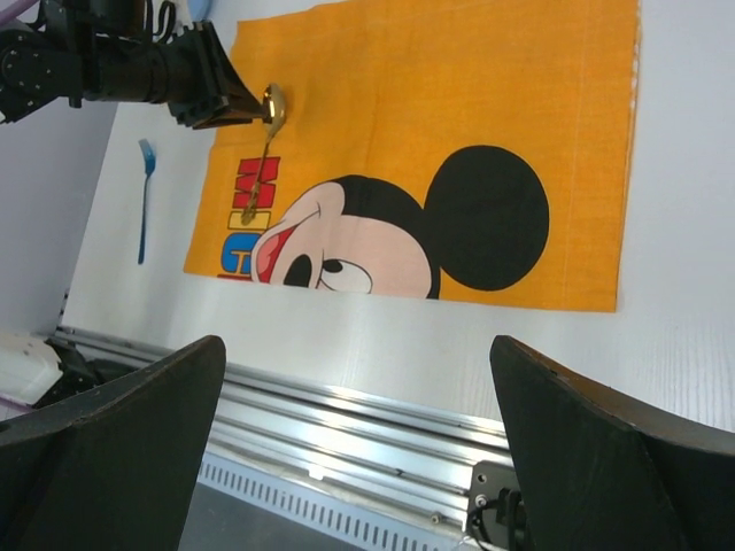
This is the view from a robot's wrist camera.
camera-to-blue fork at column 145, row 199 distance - 74.7 cm
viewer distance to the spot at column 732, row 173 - 39.2 cm
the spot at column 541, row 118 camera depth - 47.4 cm
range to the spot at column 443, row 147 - 51.9 cm
